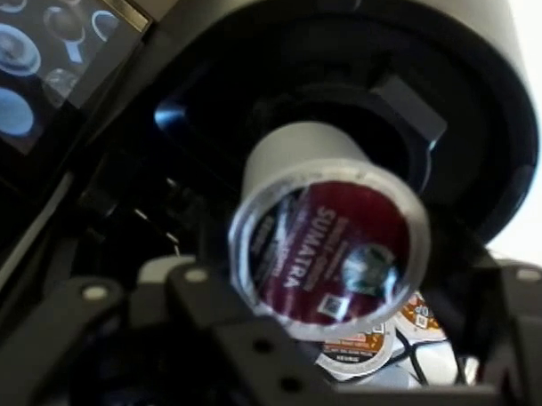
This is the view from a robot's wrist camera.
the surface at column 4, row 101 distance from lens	8.2 inches
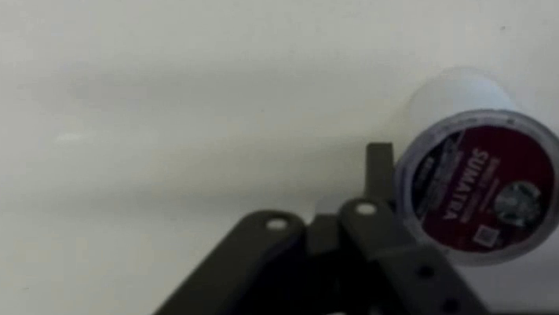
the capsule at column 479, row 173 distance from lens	6.0 inches
